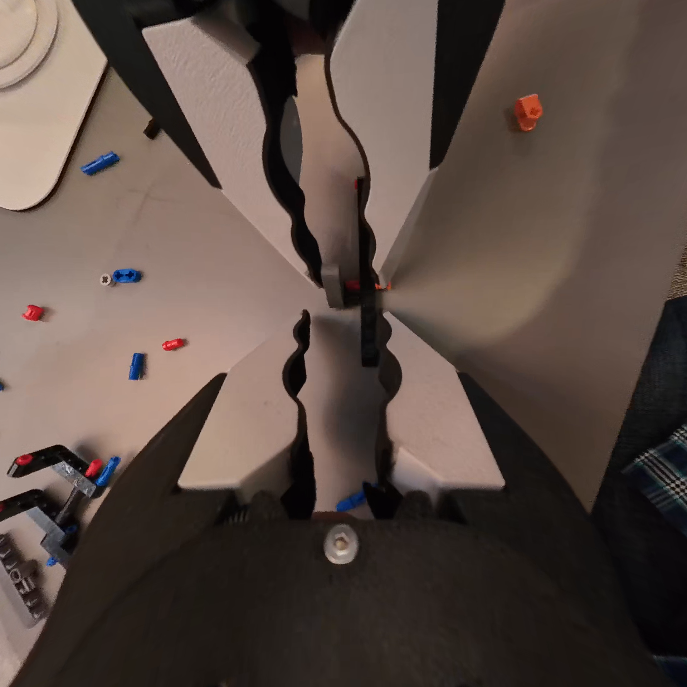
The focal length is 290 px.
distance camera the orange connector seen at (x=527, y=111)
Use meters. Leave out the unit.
0.144
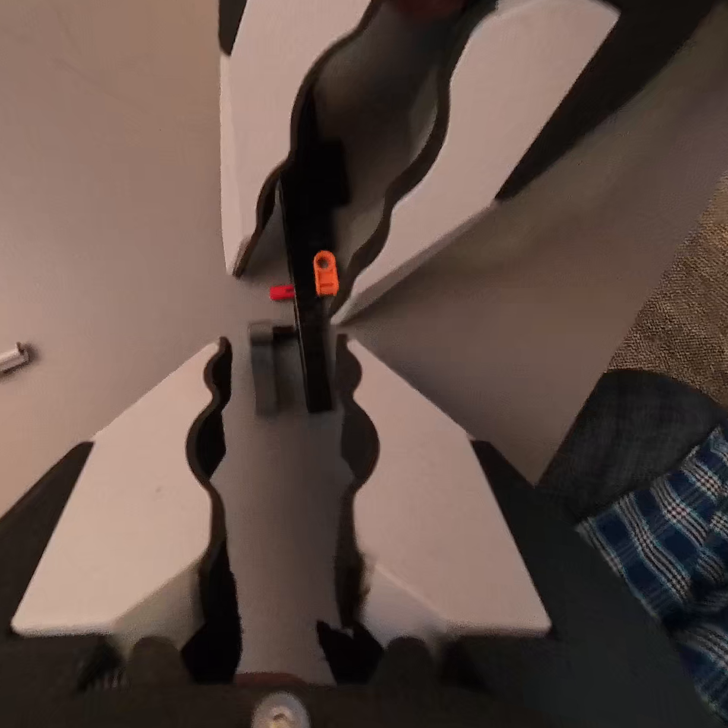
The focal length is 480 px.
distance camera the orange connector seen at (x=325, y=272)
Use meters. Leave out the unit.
0.170
